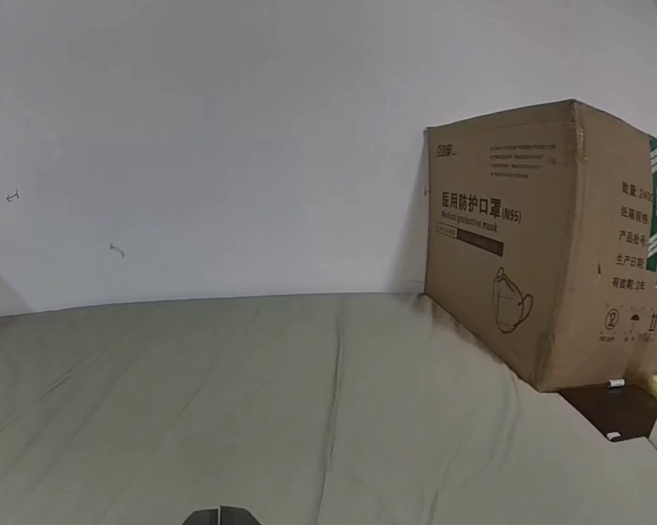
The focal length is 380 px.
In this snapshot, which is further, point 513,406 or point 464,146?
point 464,146

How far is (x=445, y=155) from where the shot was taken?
1.033m

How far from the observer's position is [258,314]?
929mm

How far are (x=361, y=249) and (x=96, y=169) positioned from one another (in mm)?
808

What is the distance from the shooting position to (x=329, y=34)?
1022mm

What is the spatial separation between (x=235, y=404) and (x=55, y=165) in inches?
36.50

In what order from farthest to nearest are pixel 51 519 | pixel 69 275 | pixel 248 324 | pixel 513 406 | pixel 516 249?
pixel 69 275 > pixel 248 324 > pixel 516 249 > pixel 513 406 > pixel 51 519

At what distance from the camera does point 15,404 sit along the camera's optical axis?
0.456 m

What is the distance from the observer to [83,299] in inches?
39.80

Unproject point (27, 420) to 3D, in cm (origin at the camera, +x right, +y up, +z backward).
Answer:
(-45.8, -22.9, -42.0)

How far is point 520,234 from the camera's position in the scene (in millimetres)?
726

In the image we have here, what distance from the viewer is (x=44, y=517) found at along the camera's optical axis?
10.15 inches

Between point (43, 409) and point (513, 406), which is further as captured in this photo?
point (513, 406)

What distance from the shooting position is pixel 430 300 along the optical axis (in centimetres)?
111.3

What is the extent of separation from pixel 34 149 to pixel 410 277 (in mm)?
1215

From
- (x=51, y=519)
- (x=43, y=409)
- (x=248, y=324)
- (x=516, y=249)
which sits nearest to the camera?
(x=51, y=519)

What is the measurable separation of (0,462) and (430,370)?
2.351ft

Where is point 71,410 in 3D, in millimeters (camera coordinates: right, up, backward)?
(-395, -220, -464)

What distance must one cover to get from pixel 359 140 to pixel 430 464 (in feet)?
2.930

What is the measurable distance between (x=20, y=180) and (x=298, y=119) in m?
0.853

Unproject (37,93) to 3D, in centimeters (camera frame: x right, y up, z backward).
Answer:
(-80.4, 58.0, -87.1)

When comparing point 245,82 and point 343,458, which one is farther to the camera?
point 245,82

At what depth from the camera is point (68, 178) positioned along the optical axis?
94.2 cm
